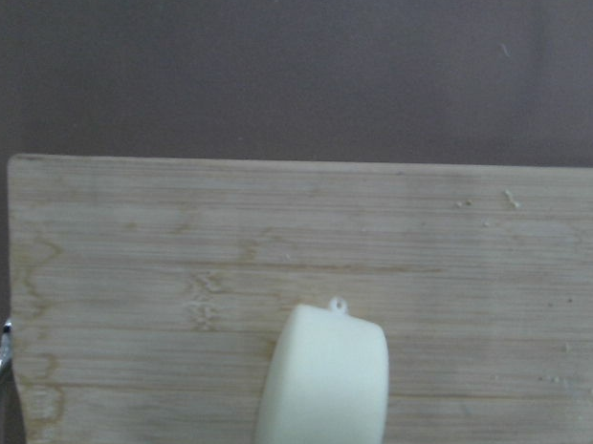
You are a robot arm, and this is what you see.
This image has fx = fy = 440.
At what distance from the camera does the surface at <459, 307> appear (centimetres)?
16.3
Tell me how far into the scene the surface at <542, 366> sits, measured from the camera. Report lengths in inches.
6.5
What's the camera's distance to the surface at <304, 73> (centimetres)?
17.7
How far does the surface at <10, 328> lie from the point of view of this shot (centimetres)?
16.9
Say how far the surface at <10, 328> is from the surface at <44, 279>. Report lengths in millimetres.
26
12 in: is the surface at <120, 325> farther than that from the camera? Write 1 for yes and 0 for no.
0
